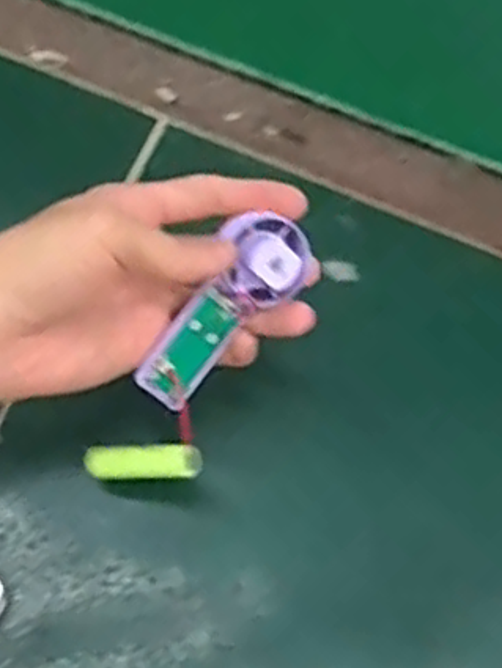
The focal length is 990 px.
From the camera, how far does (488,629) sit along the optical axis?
454 millimetres

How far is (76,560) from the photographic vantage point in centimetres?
45.4

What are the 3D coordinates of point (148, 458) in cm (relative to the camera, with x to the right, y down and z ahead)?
(-4.5, 5.5, 42.9)

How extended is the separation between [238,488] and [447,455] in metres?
0.101

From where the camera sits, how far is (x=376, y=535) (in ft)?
1.525

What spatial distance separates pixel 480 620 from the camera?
455 millimetres

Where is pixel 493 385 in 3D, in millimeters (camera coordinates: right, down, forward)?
(115, 25, 478)

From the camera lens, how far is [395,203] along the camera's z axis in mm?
533

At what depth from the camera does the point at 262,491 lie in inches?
18.71

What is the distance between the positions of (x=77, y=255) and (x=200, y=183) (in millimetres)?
77

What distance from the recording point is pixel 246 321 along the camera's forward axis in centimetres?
41.9

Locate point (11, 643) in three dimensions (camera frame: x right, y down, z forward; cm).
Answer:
(-10.8, 14.0, 43.6)

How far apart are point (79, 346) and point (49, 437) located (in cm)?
10.1

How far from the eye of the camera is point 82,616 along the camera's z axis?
0.445 meters

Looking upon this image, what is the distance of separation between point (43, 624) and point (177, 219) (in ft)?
0.634

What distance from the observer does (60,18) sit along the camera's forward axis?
569 mm
